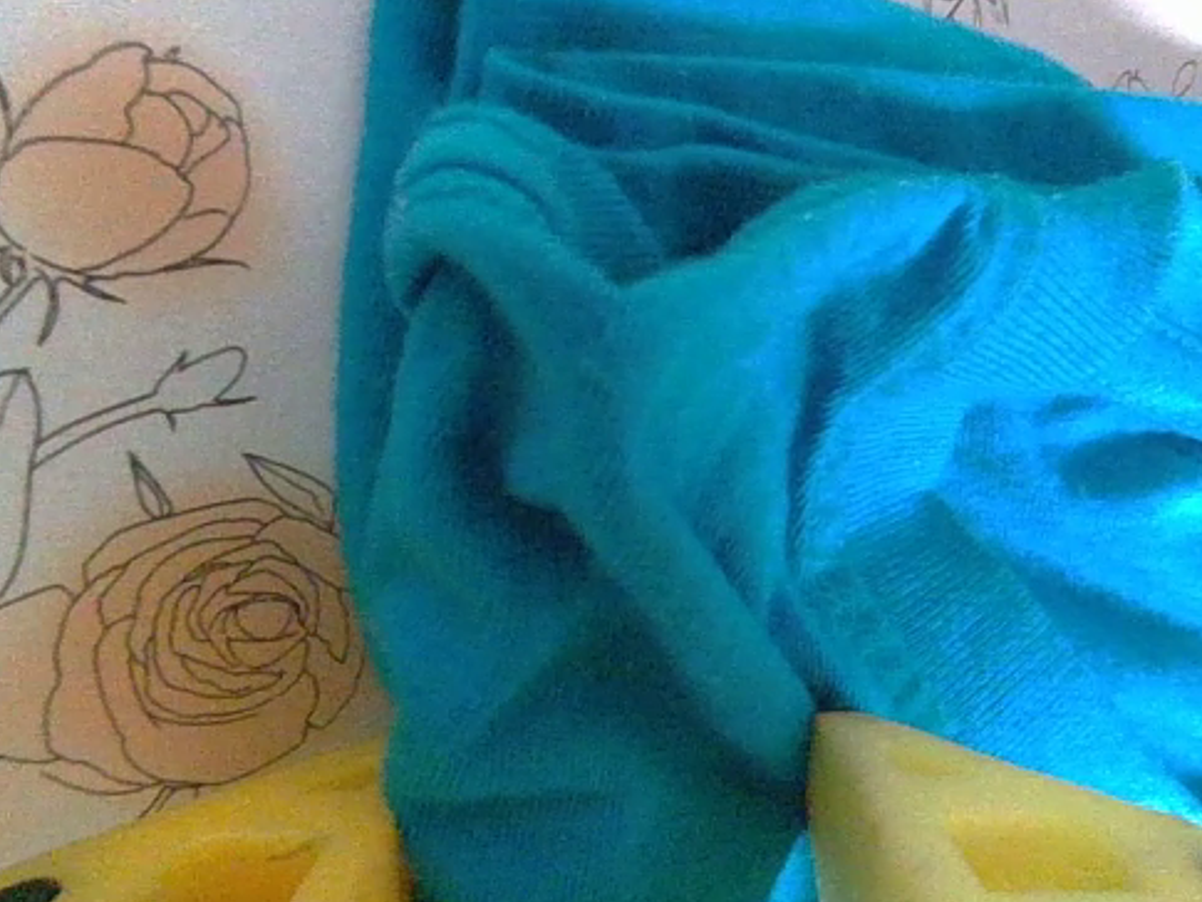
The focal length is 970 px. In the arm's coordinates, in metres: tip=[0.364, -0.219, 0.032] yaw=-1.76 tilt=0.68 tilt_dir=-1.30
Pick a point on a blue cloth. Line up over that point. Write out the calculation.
Blue cloth: at (819, 358)
Where the gripper would land: (634, 768)
Error right in the image ≈ 0.011 m
Error up in the image ≈ 0.041 m
Image right, in the arm's axes = (cos(yaw), sin(yaw)) = (cos(-1.76), sin(-1.76)) = (-0.188, -0.982)
Image up, in the arm's axes = (-sin(yaw), cos(yaw)) = (0.982, -0.188)
Move = error right * image right + error up * image up = 0.011 * (-0.188, -0.982) + 0.041 * (0.982, -0.188) = (0.038, -0.019) m
New position = tip + move = (0.364, -0.219) + (0.038, -0.019) = (0.402, -0.238) m
Distance to move = sqrt(0.038^2 + (-0.019)^2) = 0.042 m
Lined up before moving (within 0.02 m)? 0.042 >= 0.02, so no
